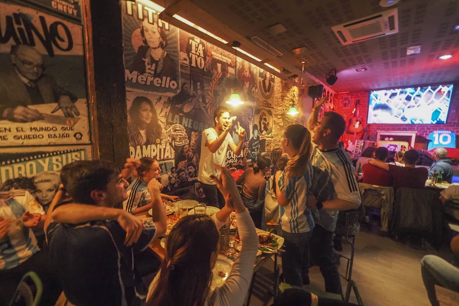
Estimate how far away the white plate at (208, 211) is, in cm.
215.6
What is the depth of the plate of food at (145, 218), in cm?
197.2
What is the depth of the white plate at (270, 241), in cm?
167.5
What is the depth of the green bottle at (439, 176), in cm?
425.4
